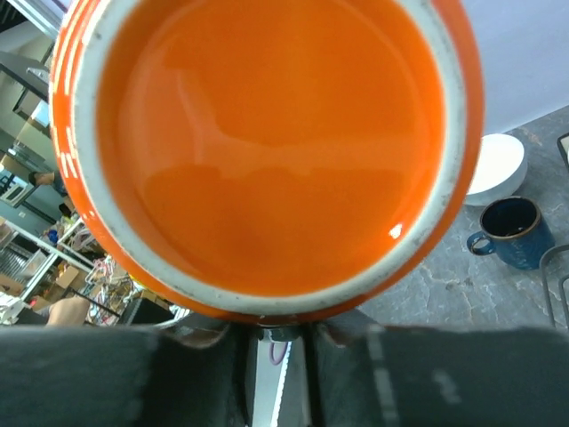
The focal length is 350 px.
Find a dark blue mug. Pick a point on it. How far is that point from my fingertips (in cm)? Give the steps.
Where the fingertips would meet: at (278, 262), depth ~ 14.9 cm
Dark blue mug: at (518, 251), depth ~ 40.4 cm
Ahead = object depth - fingertip depth = 40.4 - 14.9 = 25.5 cm
Right of the fingertips ~ 27.9 cm
Down from the fingertips ~ 2.3 cm
Distance = sqrt(ahead**2 + right**2 + down**2) = sqrt(25.5**2 + 27.9**2 + 2.3**2) = 37.9 cm
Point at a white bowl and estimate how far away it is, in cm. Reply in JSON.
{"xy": [500, 173], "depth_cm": 48.9}
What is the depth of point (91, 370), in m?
0.032
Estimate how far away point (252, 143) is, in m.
0.071
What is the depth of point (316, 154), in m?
0.071
